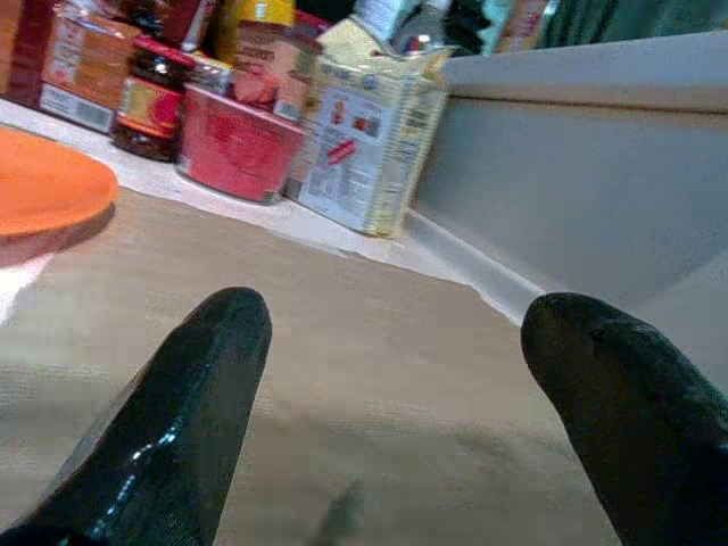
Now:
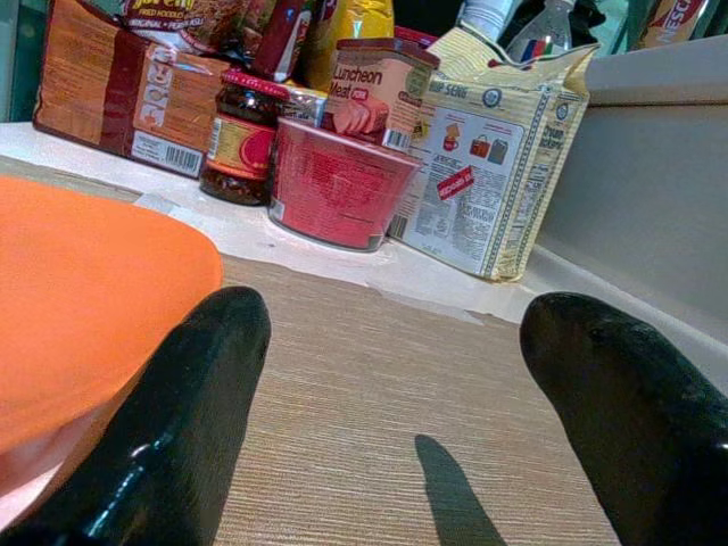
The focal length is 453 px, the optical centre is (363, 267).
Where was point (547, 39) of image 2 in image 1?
[421, 37]
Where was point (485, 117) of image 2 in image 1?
[363, 97]
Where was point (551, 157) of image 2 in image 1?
[416, 135]
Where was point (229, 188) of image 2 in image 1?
[138, 143]
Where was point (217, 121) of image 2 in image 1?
[128, 81]
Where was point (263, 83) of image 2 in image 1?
[171, 51]
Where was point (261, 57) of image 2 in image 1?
[169, 27]
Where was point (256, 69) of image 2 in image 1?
[165, 38]
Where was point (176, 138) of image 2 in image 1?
[87, 94]
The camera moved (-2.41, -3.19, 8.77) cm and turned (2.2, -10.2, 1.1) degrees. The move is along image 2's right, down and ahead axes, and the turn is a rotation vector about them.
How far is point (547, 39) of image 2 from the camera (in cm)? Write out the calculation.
Match in image 1: (421, 37)
Lens distortion: small
Without the rotation = (421, 37) rotated by (-2.2, 10.2, -1.1) degrees = (499, 48)
Disparity in x = 499 − 547 = -48 px
Pixels from centre = 499 − 363 = 136 px
Depth = (focal length × move right − pixels from centre × move ahead) / disparity = (453 × (-2.41) − 136 × 8.77) / (-48) = (-1091.73 − 1192.72) / (-48) = -2284.45 / (-48) = 47.6 cm
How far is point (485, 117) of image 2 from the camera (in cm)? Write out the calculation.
Match in image 1: (363, 97)
Lens distortion: small
Without the rotation = (363, 97) rotated by (-2.2, 10.2, -1.1) degrees = (441, 113)
Disparity in x = 441 − 485 = -44 px
Pixels from centre = 441 − 363 = 78 px
Depth = (focal length × move right − pixels from centre × move ahead) / disparity = (453 × (-2.41) − 78 × 8.77) / (-44) = (-1091.73 − 684.06) / (-44) = -1775.79 / (-44) = 40.4 cm
